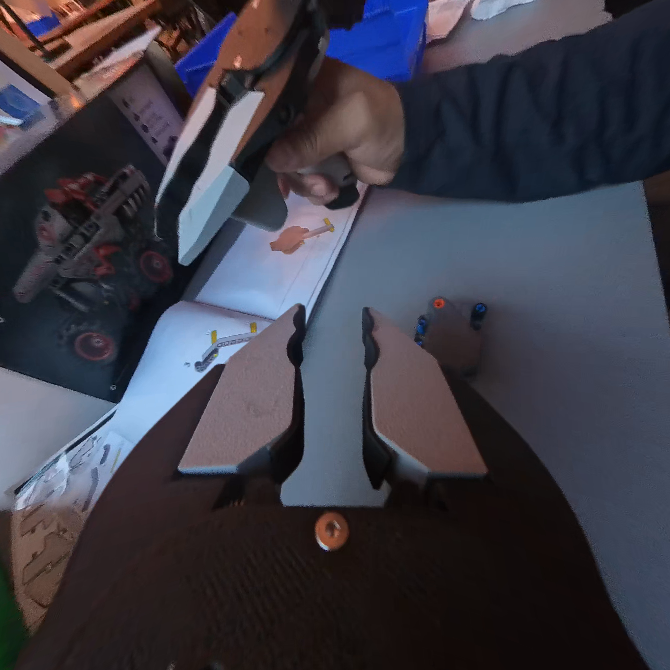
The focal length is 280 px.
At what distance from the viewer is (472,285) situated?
0.681 feet

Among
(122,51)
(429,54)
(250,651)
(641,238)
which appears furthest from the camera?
(429,54)

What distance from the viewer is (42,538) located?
0.650 ft

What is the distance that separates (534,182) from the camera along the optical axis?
21.1 centimetres

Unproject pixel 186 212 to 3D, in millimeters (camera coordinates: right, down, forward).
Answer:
(-85, -70, 161)

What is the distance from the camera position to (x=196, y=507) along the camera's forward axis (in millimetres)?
56

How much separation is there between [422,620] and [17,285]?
0.261 m

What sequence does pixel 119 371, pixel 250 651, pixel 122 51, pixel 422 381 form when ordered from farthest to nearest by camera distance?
pixel 122 51
pixel 119 371
pixel 422 381
pixel 250 651

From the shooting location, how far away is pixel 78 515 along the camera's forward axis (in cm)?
19.9

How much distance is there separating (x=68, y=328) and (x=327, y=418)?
196 millimetres

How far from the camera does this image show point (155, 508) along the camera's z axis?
0.056 metres

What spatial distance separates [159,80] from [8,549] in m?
0.391

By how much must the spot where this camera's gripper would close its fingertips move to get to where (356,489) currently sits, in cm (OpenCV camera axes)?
(1.3, 10.4, 1.0)

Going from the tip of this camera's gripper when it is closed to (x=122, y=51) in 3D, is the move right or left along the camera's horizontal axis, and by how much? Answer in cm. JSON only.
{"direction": "left", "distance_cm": 20.2}

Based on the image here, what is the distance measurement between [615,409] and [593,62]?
8.25 inches

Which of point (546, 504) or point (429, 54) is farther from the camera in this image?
point (429, 54)

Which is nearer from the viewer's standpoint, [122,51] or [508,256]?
[508,256]

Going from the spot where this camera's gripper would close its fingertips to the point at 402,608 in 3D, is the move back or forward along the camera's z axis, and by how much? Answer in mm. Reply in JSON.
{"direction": "back", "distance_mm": 111}

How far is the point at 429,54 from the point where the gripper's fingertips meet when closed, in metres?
0.493

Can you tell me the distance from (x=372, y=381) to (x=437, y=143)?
0.200 m

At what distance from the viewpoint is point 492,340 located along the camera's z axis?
0.184 metres

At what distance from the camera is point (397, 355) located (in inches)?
3.84

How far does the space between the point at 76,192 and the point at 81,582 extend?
253mm

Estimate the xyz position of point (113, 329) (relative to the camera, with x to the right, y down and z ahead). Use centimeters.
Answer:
(-18.1, -0.5, 23.0)

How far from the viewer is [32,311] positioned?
18.3 cm

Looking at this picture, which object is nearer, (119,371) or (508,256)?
(508,256)

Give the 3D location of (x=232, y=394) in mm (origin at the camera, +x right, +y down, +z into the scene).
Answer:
(-30, 17, 82)
